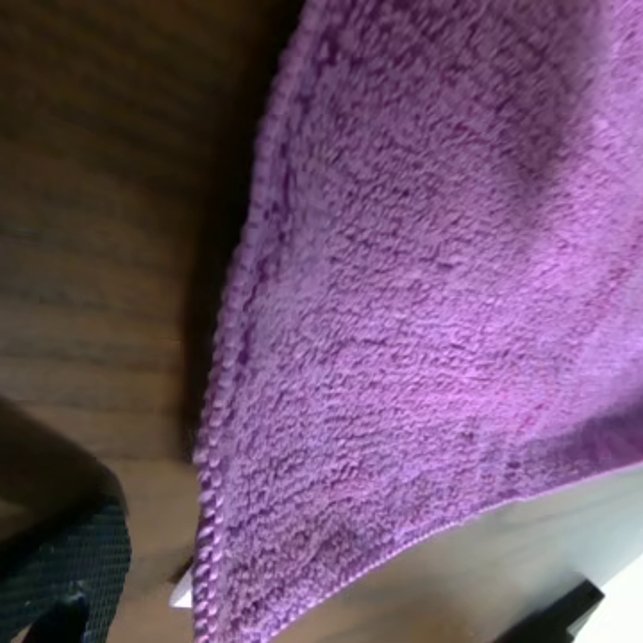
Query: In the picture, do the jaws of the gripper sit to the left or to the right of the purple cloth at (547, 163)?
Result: left
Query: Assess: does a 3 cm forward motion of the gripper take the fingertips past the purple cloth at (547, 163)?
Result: no
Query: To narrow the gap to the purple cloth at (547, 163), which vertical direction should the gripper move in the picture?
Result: up
